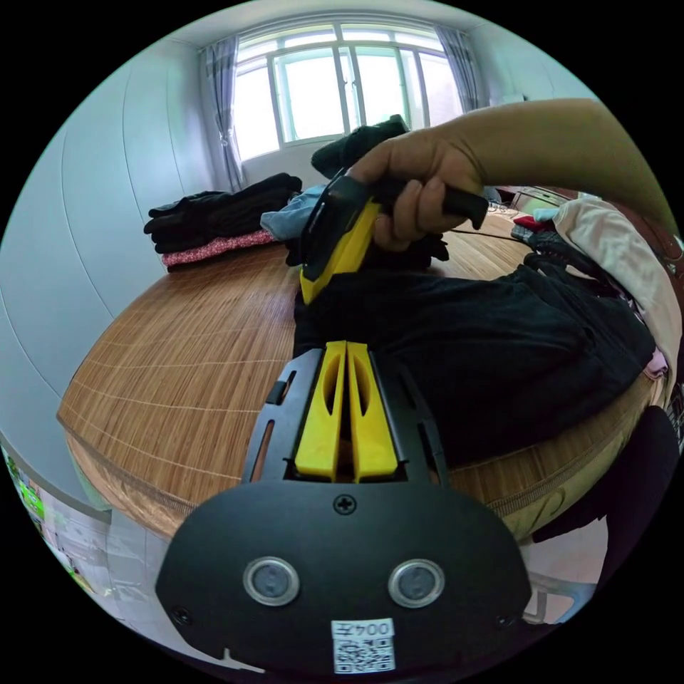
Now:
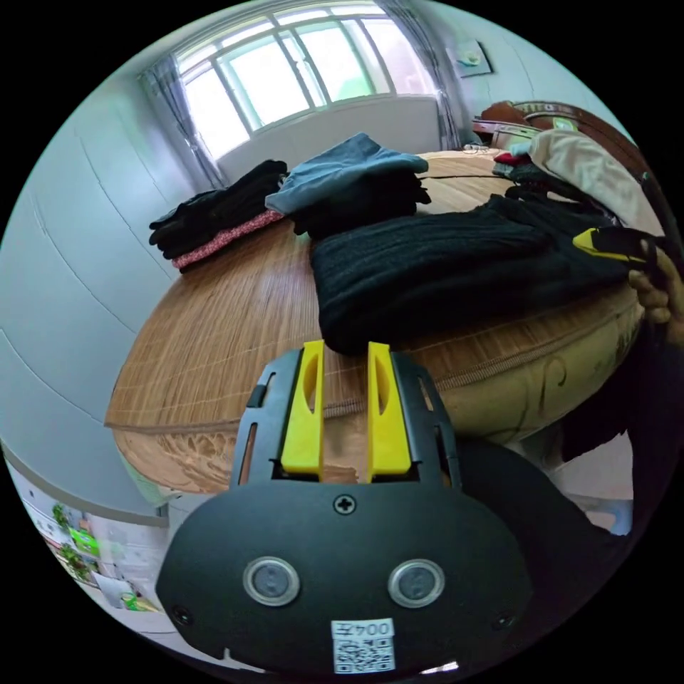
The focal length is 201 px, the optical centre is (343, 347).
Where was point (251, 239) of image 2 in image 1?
[246, 255]
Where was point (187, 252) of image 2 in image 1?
[179, 251]
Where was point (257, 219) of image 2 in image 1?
[257, 235]
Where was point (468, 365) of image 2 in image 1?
hidden
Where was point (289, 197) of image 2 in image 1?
[288, 219]
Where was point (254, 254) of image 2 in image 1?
[240, 274]
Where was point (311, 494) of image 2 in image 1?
on the gripper
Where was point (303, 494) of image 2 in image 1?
on the gripper
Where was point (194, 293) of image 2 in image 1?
[171, 299]
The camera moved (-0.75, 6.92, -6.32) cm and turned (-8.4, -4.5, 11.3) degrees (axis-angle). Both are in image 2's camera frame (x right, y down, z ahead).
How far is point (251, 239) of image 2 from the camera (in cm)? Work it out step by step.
Same point in image 1: (246, 255)
Lens distortion: too large to triangulate
Estimated depth ≈ 64.0 cm
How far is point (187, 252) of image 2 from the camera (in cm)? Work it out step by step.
Same point in image 1: (179, 251)
Lens distortion: too large to triangulate
Estimated depth ≈ 62.2 cm
